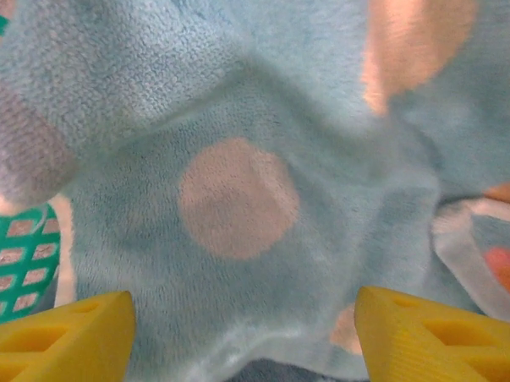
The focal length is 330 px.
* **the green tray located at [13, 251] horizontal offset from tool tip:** 7.8cm to the left
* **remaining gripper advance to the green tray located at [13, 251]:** 2.1cm
